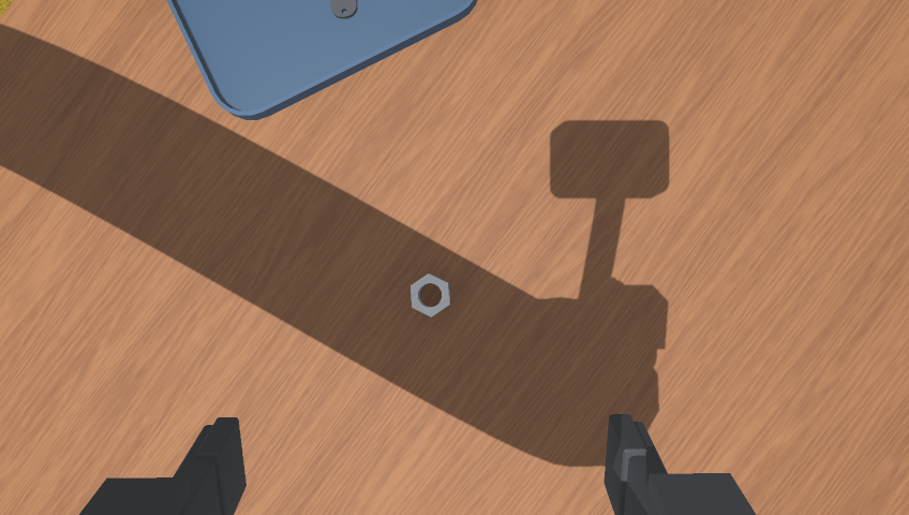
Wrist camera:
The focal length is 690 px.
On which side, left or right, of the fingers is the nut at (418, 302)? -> left
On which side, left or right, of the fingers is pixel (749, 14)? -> right
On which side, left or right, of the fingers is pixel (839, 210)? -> right
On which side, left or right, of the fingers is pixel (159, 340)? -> left
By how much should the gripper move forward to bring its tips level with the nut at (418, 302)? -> ~27.8 centimetres
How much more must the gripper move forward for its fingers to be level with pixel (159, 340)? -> ~29.0 centimetres
